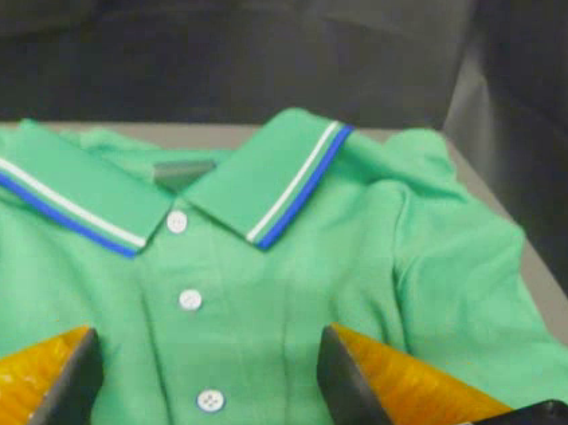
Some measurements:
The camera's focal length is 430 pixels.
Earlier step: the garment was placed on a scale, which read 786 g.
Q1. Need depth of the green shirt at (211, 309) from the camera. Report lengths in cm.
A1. Approx. 16.0 centimeters.

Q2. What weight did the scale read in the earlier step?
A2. 786 g

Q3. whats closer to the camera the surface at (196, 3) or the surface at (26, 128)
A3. The surface at (26, 128).

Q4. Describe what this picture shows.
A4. A green polo shirt with white and blue stripes on its collar lies on a grey surface in front of a dark backdrop, with two orange and black gripper fingers at the lower edge.

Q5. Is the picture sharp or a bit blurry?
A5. The picture is a bit soft and blurry.

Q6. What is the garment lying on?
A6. It is lying on a grey surface.

